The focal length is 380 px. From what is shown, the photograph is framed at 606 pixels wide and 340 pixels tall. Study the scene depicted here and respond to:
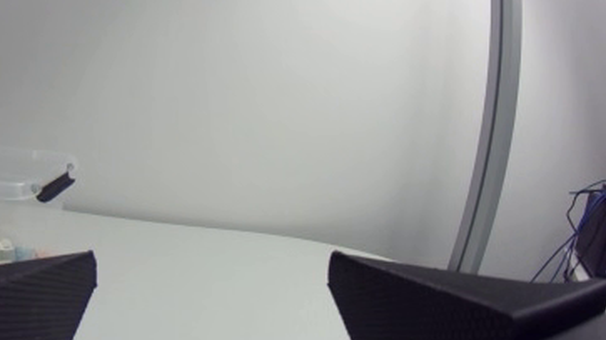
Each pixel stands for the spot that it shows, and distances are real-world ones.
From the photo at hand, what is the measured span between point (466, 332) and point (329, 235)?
83.9 centimetres

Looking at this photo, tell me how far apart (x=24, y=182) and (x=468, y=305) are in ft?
1.248

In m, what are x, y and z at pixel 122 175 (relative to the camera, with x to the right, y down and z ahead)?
(-0.374, 0.013, 0.729)

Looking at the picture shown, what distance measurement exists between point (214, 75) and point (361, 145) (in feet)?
1.173

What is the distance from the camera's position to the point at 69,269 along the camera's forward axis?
0.074 m

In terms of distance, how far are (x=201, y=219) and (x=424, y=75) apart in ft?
2.017

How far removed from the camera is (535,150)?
38.18 inches

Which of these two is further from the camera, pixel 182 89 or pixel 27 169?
pixel 182 89

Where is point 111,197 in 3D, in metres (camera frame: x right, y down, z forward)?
(-0.404, 0.061, 0.732)

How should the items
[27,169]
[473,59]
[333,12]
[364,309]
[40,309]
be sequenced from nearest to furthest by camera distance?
[40,309] < [364,309] < [27,169] < [333,12] < [473,59]

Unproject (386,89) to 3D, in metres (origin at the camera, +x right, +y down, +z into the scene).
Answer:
(0.195, -0.180, 0.842)

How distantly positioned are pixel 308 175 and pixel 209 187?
0.215 metres

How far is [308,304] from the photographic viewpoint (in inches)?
21.47

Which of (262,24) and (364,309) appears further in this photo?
(262,24)

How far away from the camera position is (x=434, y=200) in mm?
941

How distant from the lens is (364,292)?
8.8 centimetres

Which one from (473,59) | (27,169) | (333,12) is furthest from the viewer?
(473,59)

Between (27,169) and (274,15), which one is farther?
(274,15)

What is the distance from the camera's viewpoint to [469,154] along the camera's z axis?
942 millimetres

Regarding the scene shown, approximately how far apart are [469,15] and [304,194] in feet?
2.061

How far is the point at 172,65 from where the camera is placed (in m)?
0.709

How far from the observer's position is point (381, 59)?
823mm

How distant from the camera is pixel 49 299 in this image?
0.211 ft
